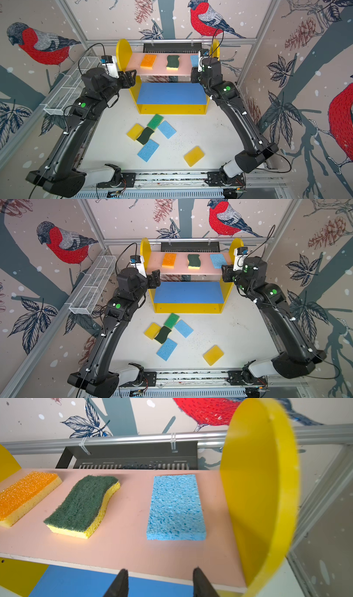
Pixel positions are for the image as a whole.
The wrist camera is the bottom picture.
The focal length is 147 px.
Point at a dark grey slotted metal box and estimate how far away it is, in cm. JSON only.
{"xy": [133, 462], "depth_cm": 46.1}
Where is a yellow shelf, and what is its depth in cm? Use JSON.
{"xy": [124, 543], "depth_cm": 19.3}
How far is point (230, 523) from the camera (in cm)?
20.0
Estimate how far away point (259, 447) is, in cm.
12.9
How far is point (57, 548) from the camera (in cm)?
19.7
